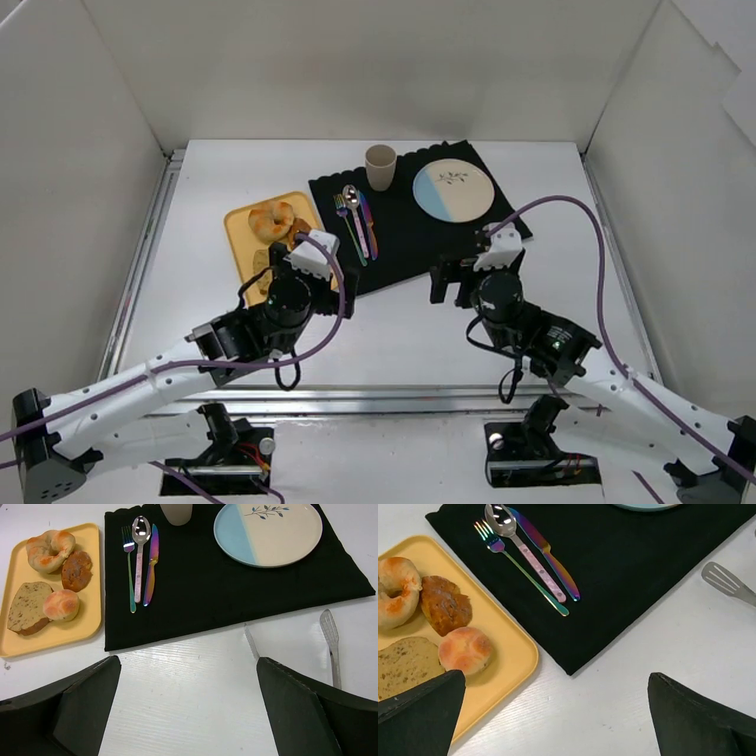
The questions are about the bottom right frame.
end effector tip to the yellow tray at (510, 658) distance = 10 inches.
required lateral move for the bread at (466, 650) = Left.
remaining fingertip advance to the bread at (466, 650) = 5 inches.
